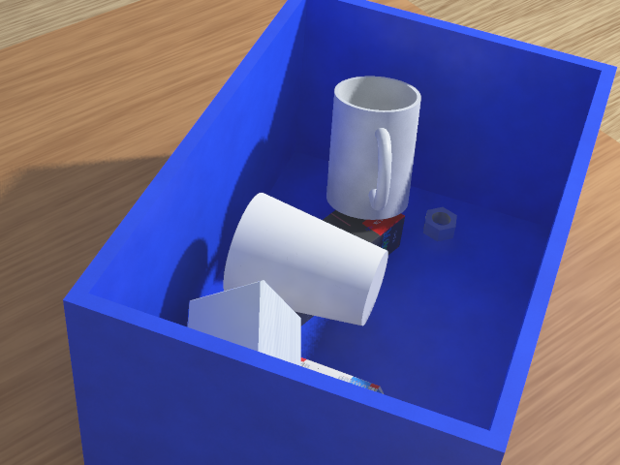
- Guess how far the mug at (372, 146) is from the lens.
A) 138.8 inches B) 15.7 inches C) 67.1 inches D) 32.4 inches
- D
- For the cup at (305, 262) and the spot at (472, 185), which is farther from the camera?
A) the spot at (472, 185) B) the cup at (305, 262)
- A
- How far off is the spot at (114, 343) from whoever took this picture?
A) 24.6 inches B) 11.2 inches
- A
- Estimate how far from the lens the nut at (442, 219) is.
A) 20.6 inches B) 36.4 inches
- B
